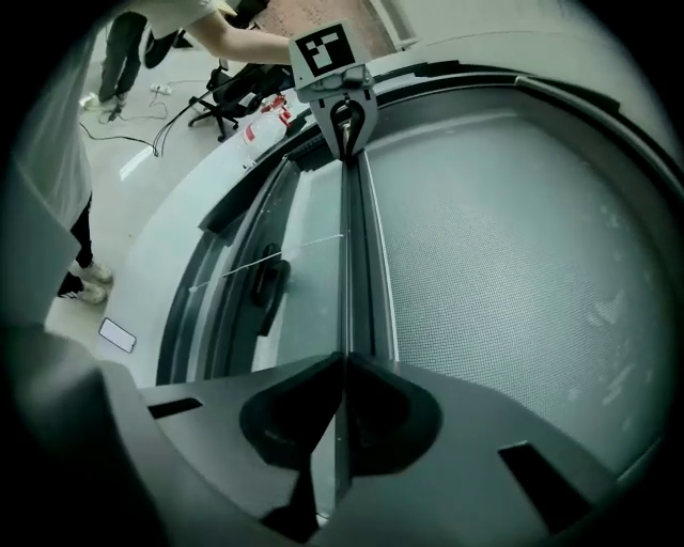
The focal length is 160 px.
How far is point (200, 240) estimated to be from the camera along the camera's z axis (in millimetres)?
679

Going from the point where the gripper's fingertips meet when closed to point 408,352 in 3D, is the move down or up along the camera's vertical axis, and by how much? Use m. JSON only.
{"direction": "down", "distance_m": 0.021}

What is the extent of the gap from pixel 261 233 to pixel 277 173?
21.7 cm

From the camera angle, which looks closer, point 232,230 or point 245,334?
point 245,334

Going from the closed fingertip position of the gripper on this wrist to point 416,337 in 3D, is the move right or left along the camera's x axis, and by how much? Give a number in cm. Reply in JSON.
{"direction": "right", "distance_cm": 7.7}

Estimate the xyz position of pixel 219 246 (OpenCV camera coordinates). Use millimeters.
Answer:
(-679, -155, 748)

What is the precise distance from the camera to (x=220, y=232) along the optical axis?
0.72 m

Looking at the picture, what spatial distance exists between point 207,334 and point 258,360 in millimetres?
92

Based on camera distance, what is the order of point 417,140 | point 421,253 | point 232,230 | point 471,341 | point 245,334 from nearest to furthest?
1. point 471,341
2. point 421,253
3. point 245,334
4. point 417,140
5. point 232,230

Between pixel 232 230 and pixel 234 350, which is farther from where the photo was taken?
pixel 232 230

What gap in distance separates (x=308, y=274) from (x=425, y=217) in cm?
18.0

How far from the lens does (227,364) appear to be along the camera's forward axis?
18.1cm

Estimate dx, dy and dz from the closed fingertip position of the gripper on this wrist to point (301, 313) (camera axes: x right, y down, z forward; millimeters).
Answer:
(-48, -2, 97)

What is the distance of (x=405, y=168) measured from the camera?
0.26 metres

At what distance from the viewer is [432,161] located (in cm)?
23.9

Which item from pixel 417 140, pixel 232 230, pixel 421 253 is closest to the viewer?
pixel 421 253

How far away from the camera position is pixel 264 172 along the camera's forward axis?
18.98 inches

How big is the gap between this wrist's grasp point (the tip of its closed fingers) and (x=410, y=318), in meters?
0.09

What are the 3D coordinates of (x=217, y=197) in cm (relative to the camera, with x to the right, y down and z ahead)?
(-78.4, -48.1, 79.2)

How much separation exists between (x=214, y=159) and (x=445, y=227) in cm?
136.1

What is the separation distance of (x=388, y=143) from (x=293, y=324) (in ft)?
1.50

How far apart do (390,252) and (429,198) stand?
0.11 metres

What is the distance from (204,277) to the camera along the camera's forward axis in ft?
2.17

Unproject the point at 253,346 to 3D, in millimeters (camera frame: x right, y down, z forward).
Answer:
(-129, 103, 202)

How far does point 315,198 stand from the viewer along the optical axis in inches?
14.13

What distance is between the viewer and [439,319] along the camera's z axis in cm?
14.0
